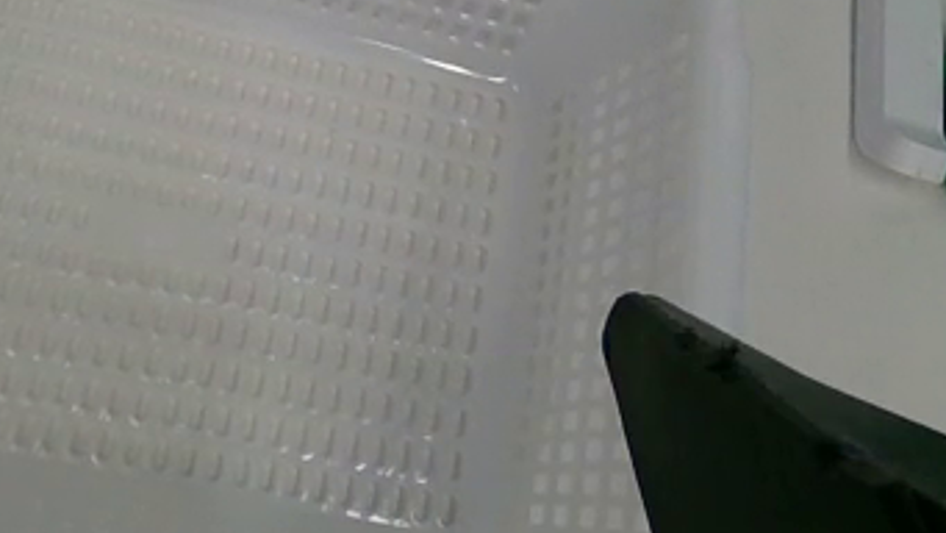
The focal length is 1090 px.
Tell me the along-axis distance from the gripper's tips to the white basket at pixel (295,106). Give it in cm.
About 21.9 cm along the axis.
